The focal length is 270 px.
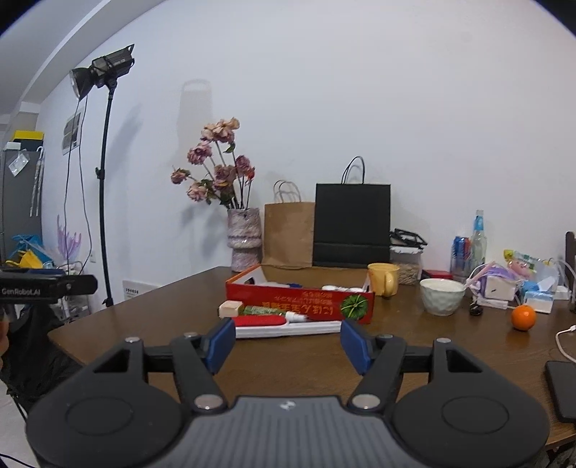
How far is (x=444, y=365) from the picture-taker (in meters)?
0.068

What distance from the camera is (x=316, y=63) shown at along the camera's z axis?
0.875 meters

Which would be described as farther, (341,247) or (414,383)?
(341,247)

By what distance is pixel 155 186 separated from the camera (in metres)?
1.230

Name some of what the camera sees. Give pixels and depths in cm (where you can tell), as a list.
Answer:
- white-and-red lint brush [282,320]: 49.4 cm
- yellow mug [383,279]: 71.1 cm
- red cardboard box [302,306]: 56.4 cm
- phone [561,388]
- small cream box [230,308]: 55.0 cm
- green tube [264,310]: 54.5 cm

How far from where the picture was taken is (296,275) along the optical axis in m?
0.796

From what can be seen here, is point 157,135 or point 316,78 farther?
point 157,135

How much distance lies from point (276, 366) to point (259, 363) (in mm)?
29

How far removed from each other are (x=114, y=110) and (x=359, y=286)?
1787mm

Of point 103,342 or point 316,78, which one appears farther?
point 316,78

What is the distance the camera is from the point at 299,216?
955 millimetres

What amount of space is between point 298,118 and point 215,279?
689 millimetres

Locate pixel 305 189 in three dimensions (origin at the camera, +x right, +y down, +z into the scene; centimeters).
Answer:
(5.9, -26.8, 99.2)

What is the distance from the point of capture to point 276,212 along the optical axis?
0.999 meters

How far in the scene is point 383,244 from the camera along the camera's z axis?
2.696 ft

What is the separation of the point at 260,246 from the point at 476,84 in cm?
110.3

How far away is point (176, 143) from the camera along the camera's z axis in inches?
45.21

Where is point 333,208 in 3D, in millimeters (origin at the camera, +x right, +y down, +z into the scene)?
(144, -169, 864)
